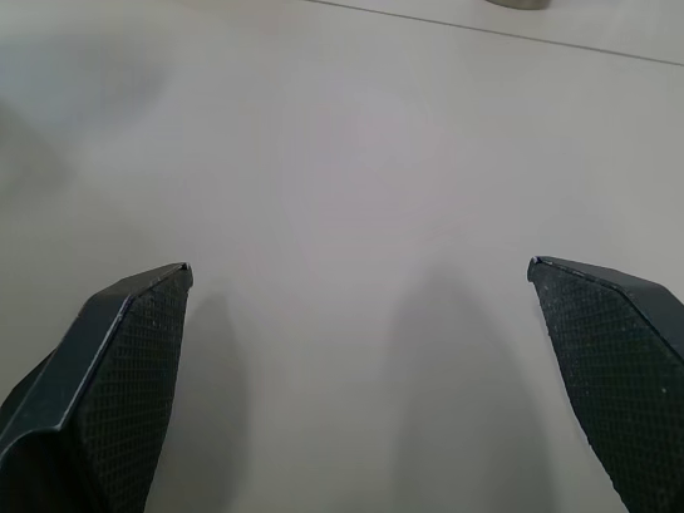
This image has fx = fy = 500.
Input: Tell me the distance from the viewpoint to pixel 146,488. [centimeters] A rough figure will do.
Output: About 7 centimeters
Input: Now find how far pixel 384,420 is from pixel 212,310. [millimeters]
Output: About 44 millimeters
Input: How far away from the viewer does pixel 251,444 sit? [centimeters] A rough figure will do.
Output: About 9 centimeters
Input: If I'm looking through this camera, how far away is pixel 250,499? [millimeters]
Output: About 85 millimeters
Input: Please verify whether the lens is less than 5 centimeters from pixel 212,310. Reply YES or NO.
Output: NO
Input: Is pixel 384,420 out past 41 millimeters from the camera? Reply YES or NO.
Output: YES
